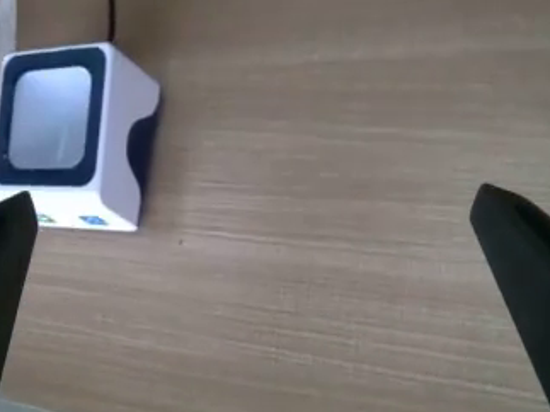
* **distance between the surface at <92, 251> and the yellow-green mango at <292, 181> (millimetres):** not in view
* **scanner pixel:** <72, 135>
